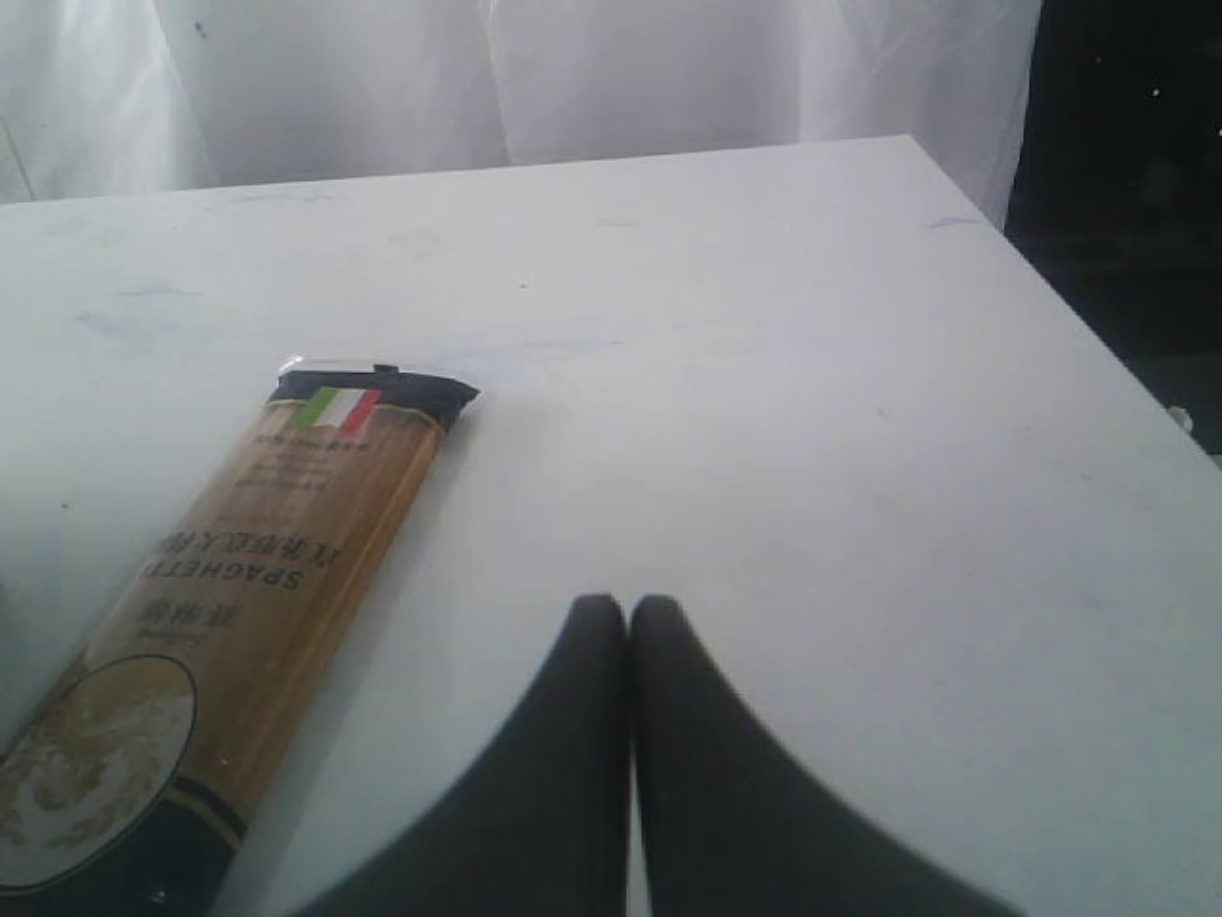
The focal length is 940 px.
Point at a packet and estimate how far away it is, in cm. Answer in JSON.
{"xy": [251, 595], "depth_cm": 33.4}
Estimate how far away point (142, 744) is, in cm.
28.8
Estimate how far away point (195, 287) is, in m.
0.60
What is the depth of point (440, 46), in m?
0.75
